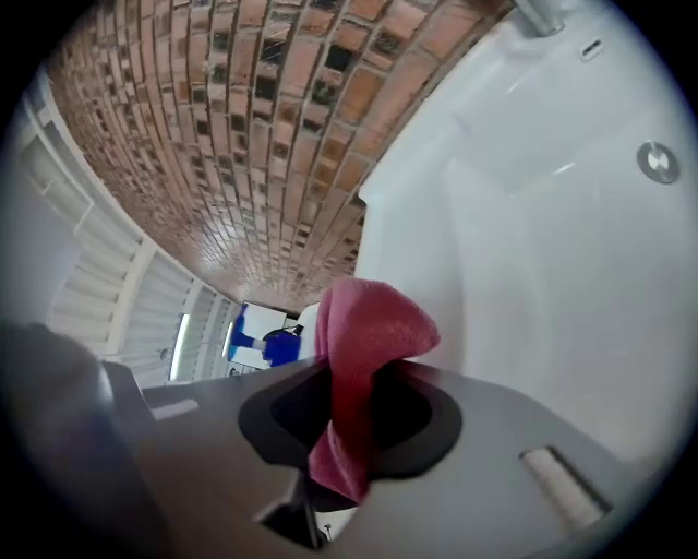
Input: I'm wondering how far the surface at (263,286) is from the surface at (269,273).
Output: Best guess: 58.1 centimeters.
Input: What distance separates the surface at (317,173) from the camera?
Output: Roughly 39.2 centimeters.
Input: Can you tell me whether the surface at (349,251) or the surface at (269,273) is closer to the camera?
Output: The closer one is the surface at (349,251).
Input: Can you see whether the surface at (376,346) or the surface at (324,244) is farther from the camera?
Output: The surface at (324,244) is more distant.
